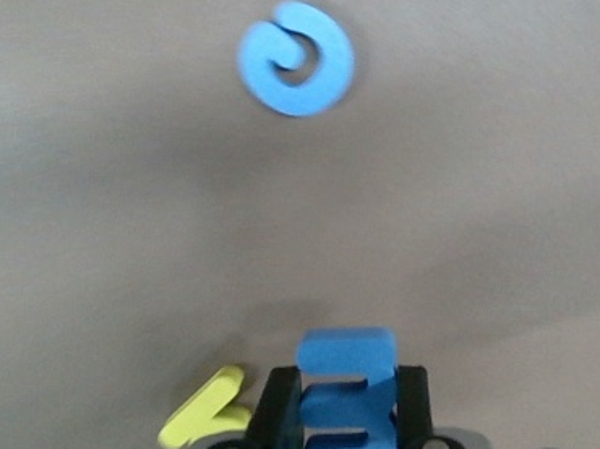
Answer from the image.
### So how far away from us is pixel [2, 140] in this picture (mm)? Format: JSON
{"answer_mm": 205}

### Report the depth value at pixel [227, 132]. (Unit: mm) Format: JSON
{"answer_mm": 196}

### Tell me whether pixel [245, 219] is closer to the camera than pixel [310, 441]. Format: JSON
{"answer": false}

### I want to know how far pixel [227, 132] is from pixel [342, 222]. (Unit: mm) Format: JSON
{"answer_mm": 46}

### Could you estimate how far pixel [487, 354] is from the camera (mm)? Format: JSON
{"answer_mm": 208}

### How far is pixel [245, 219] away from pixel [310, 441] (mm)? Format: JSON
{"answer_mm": 75}

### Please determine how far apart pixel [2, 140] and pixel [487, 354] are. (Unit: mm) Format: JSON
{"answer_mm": 169}

